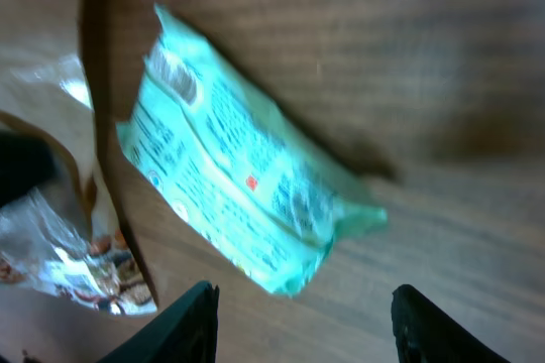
### the move, not forward, that aims the claw at the green packet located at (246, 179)? (in centimetres)
left: 2.7, then up: 1.7

### the move, not forward, that aims the claw at the barcode located at (170, 69)? (in centimetres)
left: 6.0, then up: 5.7

### Which way should I jog the tool to line it up with the snack bag located at (62, 252), left or right?
left

### If the gripper moves 9 cm in the direction it points, is it still short of the barcode located at (170, 69), or not? Return a boolean.
False

